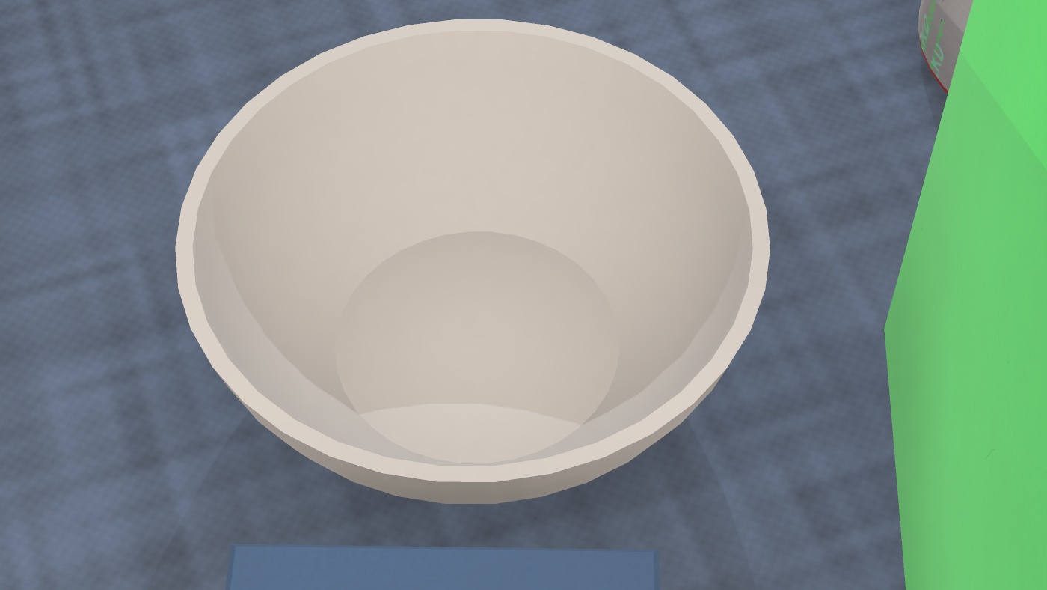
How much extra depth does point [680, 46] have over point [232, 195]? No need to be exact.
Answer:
Point [680, 46] sits 7 centimetres further back.
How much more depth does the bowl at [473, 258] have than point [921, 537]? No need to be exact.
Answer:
Looks like 5 centimetres.
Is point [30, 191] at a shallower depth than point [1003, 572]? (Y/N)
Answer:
N
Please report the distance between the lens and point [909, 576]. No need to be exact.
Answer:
About 31 centimetres from the camera.
